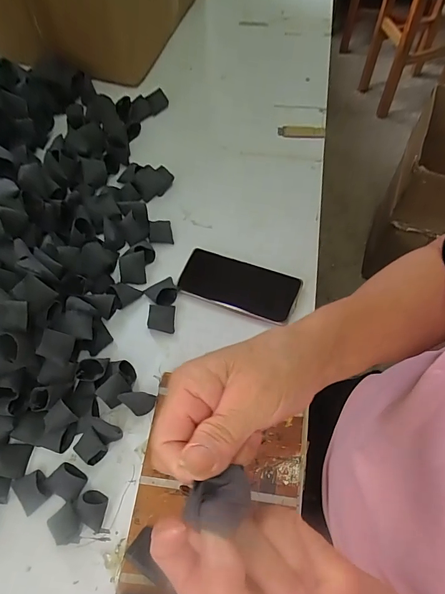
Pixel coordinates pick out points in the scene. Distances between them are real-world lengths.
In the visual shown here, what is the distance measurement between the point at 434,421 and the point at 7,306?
41.8 centimetres

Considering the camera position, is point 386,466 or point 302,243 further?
point 302,243

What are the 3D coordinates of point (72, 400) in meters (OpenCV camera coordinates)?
(-0.184, 0.135, 0.427)

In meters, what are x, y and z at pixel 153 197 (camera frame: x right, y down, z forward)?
(-0.107, -0.123, 0.633)

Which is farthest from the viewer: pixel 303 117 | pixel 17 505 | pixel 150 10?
pixel 150 10

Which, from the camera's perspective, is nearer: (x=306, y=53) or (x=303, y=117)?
(x=303, y=117)

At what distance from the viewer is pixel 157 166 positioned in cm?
64.7

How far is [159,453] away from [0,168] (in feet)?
1.847

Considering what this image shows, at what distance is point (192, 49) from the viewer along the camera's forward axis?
818 millimetres

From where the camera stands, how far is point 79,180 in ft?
2.109

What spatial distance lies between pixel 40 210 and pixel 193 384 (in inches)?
18.30

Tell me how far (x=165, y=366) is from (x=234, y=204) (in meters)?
0.287

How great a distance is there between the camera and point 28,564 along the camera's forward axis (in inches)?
13.07

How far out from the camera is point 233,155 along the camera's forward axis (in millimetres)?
688

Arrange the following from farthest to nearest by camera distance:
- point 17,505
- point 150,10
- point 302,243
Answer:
point 150,10, point 302,243, point 17,505

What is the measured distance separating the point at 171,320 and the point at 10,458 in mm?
258

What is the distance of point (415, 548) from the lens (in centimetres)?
22.0

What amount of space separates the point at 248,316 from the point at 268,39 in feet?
2.009

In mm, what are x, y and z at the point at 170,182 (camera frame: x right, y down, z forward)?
(-82, -147, 647)

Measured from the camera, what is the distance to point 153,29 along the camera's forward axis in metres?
0.927

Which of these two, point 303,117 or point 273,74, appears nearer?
point 303,117

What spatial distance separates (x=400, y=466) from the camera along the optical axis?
258 millimetres

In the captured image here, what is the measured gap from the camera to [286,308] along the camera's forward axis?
513mm
